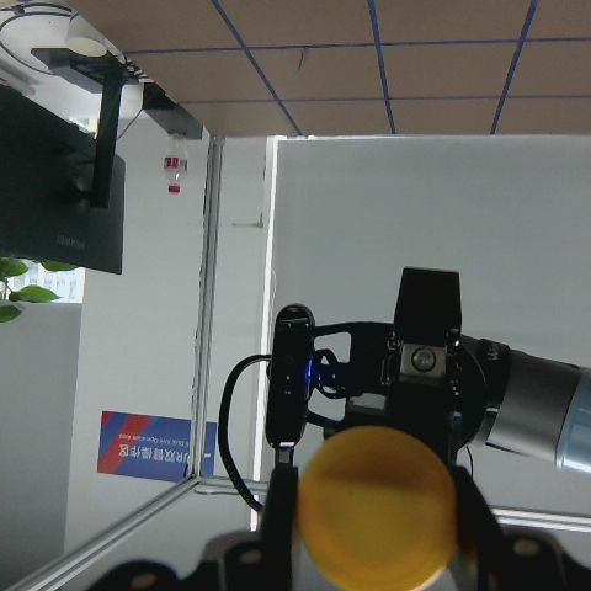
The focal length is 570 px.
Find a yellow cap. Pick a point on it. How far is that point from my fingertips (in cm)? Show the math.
Where the fingertips would meet: at (369, 501), depth ≈ 16.0 cm
Yellow cap: at (376, 516), depth ≈ 13.5 cm
Ahead = object depth − fingertip depth = 13.5 − 16.0 = -2.5 cm
Right of the fingertips ≈ 0.0 cm
Down from the fingertips ≈ -0.5 cm
Distance = √(ahead² + right² + down²) = √((-2.5)² + 0.0² + (-0.5)²) = 2.5 cm
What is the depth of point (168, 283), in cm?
270.8
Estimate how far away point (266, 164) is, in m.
2.67
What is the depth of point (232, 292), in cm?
269.0
